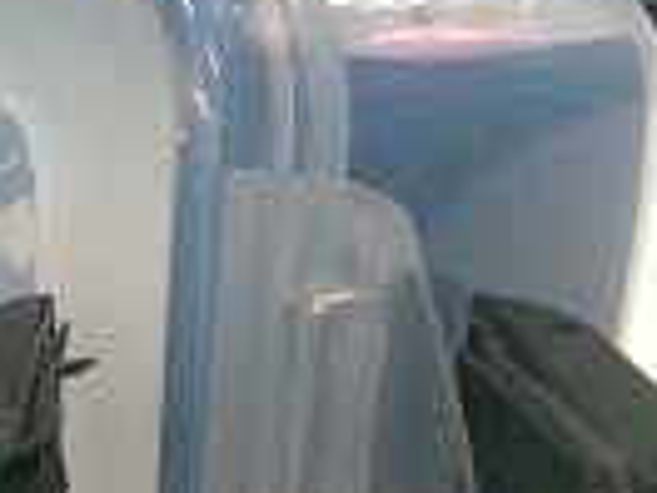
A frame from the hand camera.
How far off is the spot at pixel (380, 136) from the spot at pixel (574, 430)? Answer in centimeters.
Around 3cm.
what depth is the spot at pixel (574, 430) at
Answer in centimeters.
It's about 8cm away.
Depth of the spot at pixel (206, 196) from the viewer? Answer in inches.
The depth is 3in.
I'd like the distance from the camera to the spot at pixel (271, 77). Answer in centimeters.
The camera is 8cm from the spot at pixel (271, 77).
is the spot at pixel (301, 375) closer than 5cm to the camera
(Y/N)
N
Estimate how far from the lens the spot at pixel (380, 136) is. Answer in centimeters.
It's about 9cm away.
